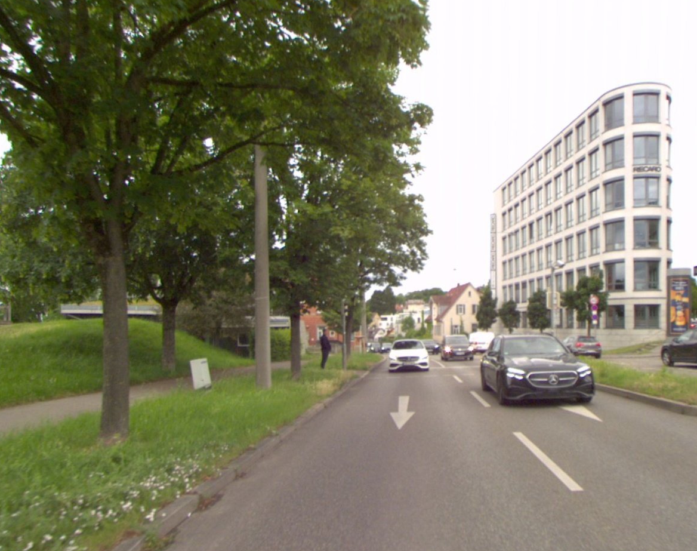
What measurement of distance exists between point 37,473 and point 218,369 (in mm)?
17609

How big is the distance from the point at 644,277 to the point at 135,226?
5510 centimetres

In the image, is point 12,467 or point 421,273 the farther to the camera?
point 421,273

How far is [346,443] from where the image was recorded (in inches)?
324

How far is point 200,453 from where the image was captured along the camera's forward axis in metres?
6.90

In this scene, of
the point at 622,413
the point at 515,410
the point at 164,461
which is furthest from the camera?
the point at 515,410

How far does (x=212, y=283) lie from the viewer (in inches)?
992

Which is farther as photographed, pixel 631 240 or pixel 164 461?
pixel 631 240

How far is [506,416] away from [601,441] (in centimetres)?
285

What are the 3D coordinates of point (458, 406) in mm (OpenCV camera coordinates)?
(2590, 3035, 12109)

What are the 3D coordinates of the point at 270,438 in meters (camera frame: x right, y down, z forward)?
(-1.11, 2.44, 8.07)

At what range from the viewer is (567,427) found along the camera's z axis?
8.75 meters

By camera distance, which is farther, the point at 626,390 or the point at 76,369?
the point at 76,369

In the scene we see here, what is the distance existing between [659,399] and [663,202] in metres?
38.6

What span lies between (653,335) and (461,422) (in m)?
38.8

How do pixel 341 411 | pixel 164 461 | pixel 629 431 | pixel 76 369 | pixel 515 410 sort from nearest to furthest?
pixel 164 461, pixel 629 431, pixel 515 410, pixel 341 411, pixel 76 369

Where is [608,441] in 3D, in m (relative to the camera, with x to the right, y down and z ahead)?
(3.87, 2.44, 7.42)

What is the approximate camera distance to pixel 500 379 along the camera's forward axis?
11.5 metres

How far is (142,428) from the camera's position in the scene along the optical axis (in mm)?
8426

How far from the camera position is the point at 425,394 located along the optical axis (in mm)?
14772

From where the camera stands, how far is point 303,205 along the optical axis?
552 inches

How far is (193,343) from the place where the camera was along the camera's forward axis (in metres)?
28.9

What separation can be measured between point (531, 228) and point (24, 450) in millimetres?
63168
